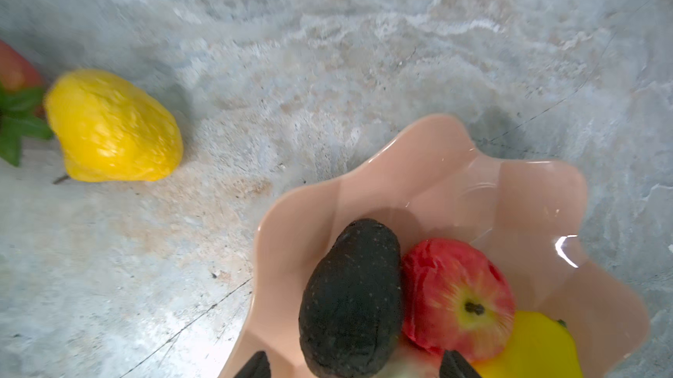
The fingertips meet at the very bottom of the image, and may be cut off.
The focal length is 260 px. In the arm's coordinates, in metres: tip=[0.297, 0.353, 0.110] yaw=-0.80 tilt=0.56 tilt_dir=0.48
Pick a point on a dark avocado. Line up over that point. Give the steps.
Dark avocado: pixel (350, 322)
Where the gripper would land: (341, 337)
Offset right in the image ≈ 0.003 m
Offset up in the image ≈ 0.006 m
Image right, in the arm's axes = (cos(yaw), sin(yaw)) = (cos(-0.80), sin(-0.80)) = (0.697, -0.717)
Image up, in the arm's axes = (-sin(yaw), cos(yaw)) = (0.717, 0.697)
Move = offset right × image right + offset up × image up = 0.003 × (0.697, -0.717) + 0.006 × (0.717, 0.697) = (0.006, 0.002) m
Target = tip + move = (0.297, 0.353) + (0.006, 0.002) = (0.303, 0.355) m
Distance to move = √(0.006² + 0.002²) = 0.006 m
Lined up before the move (within 0.02 m)? 0.006 < 0.02, so yes
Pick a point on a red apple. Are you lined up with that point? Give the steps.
Red apple: pixel (458, 300)
Where the gripper would land: (341, 337)
Offset right in the image ≈ 0.061 m
Offset up in the image ≈ 0.014 m
Image right, in the arm's axes = (cos(yaw), sin(yaw)) = (cos(-0.80), sin(-0.80)) = (0.697, -0.717)
Image up, in the arm's axes = (-sin(yaw), cos(yaw)) = (0.717, 0.697)
Move = offset right × image right + offset up × image up = 0.061 × (0.697, -0.717) + 0.014 × (0.717, 0.697) = (0.053, -0.034) m
Target = tip + move = (0.297, 0.353) + (0.053, -0.034) = (0.350, 0.319) m
Distance to move = √(0.053² + (-0.034)²) = 0.063 m
Lined up (within 0.02 m)? 0.063 ≥ 0.02, so no
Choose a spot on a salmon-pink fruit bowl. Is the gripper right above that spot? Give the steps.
Salmon-pink fruit bowl: pixel (427, 187)
Where the gripper would land: (341, 337)
Offset right in the image ≈ 0.063 m
Offset up in the image ≈ 0.074 m
Image right, in the arm's axes = (cos(yaw), sin(yaw)) = (cos(-0.80), sin(-0.80)) = (0.697, -0.717)
Image up, in the arm's axes = (-sin(yaw), cos(yaw)) = (0.717, 0.697)
Move = offset right × image right + offset up × image up = 0.063 × (0.697, -0.717) + 0.074 × (0.717, 0.697) = (0.097, 0.006) m
Target = tip + move = (0.297, 0.353) + (0.097, 0.006) = (0.394, 0.359) m
Distance to move = √(0.097² + 0.006²) = 0.097 m
Lined up (within 0.02 m)? 0.097 ≥ 0.02, so no
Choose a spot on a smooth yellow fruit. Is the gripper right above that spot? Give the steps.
Smooth yellow fruit: pixel (117, 134)
Where the gripper would land: (341, 337)
Offset right in the image ≈ -0.107 m
Offset up in the image ≈ 0.090 m
Image right, in the arm's axes = (cos(yaw), sin(yaw)) = (cos(-0.80), sin(-0.80)) = (0.697, -0.717)
Image up, in the arm's axes = (-sin(yaw), cos(yaw)) = (0.717, 0.697)
Move = offset right × image right + offset up × image up = -0.107 × (0.697, -0.717) + 0.090 × (0.717, 0.697) = (-0.010, 0.139) m
Target = tip + move = (0.297, 0.353) + (-0.010, 0.139) = (0.287, 0.492) m
Distance to move = √((-0.010)² + 0.139²) = 0.139 m
Lined up (within 0.02 m)? 0.139 ≥ 0.02, so no
